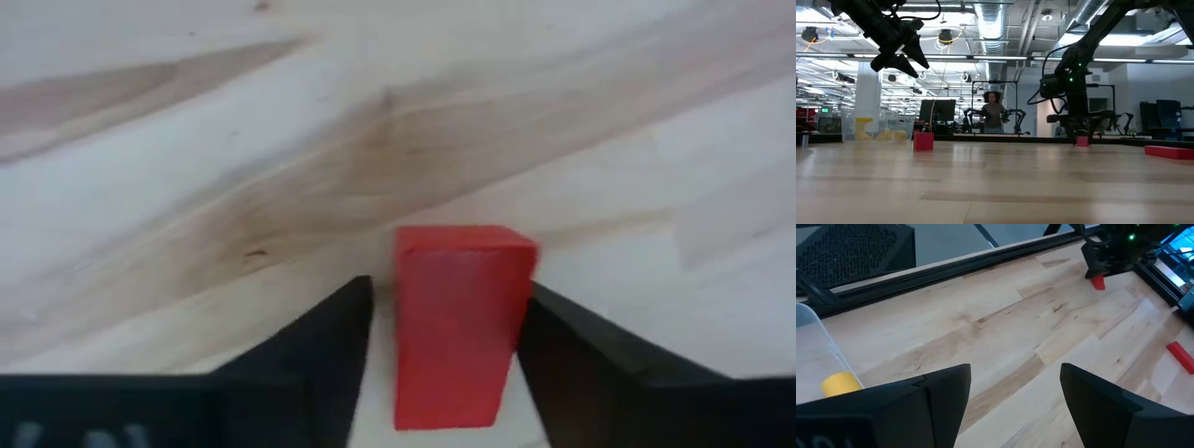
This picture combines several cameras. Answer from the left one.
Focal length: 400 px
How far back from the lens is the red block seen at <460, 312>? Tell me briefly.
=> Looks like 3.5 inches.
